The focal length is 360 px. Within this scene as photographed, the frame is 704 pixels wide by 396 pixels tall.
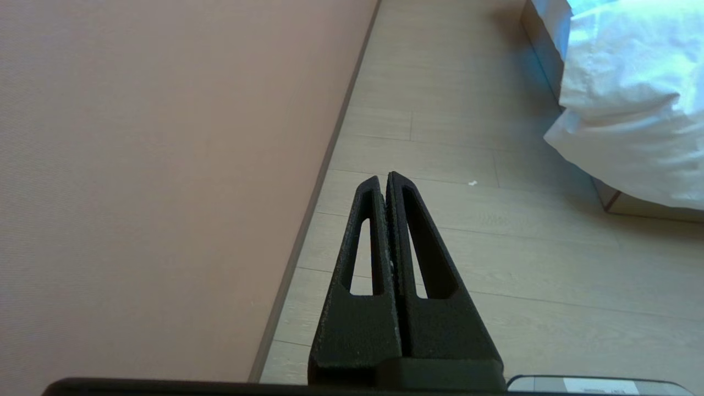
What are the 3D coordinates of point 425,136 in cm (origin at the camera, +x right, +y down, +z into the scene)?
(27.7, -24.9, 136.1)

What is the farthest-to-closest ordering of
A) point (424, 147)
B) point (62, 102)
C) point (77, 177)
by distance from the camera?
1. point (424, 147)
2. point (77, 177)
3. point (62, 102)

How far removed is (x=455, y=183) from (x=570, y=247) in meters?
0.379

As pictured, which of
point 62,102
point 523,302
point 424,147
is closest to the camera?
point 62,102

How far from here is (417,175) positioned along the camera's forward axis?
1209 millimetres

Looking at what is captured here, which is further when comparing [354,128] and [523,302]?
[354,128]

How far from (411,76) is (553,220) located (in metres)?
0.944

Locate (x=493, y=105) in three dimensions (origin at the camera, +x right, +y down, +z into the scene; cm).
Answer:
(59.3, -40.9, 151.1)

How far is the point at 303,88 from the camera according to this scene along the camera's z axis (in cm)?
87.4

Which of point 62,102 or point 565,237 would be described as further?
point 565,237

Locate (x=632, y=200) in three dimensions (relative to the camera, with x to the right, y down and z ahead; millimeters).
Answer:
(817, -6, 1042)

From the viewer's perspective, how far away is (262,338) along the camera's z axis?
2.542 ft

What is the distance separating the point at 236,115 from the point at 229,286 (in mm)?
273

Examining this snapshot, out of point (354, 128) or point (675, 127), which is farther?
point (354, 128)

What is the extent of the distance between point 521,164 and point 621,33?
0.586 m

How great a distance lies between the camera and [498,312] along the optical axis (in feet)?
2.873

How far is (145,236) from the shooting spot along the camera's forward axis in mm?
367

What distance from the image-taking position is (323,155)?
1172 millimetres

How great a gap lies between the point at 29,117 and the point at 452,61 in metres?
1.826

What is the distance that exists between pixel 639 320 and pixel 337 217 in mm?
807

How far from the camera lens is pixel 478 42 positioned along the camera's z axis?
1.942 meters

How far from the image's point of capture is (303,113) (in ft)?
2.912

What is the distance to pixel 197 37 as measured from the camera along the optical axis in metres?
0.416
